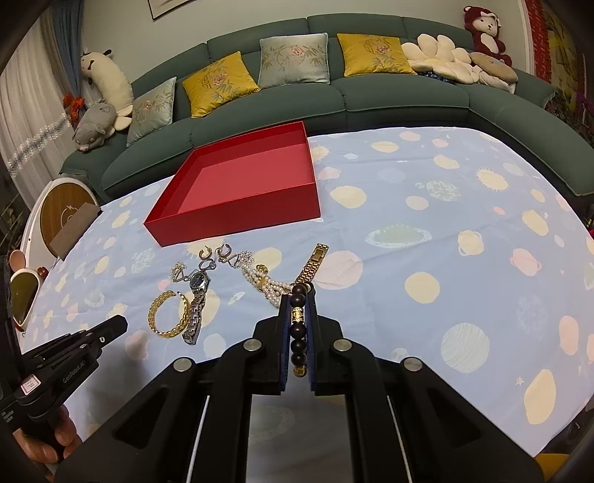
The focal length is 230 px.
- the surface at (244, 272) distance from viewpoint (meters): 0.234
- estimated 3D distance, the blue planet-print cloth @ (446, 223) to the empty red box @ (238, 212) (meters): 0.244
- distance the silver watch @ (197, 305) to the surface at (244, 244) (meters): 0.091
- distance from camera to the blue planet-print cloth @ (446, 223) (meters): 0.224
